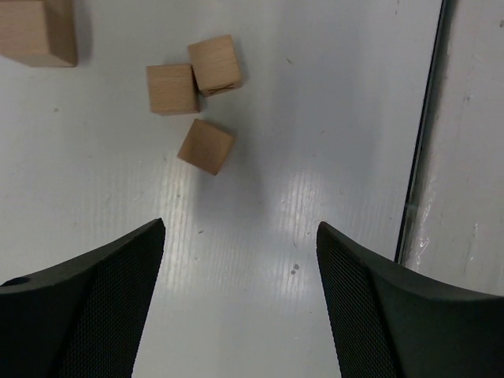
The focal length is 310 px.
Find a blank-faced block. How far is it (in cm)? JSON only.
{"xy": [214, 61], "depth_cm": 20.1}
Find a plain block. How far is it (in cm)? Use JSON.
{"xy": [172, 87], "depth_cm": 20.2}
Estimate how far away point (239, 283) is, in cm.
25.4
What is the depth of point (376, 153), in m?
0.244
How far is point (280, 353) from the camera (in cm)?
26.5
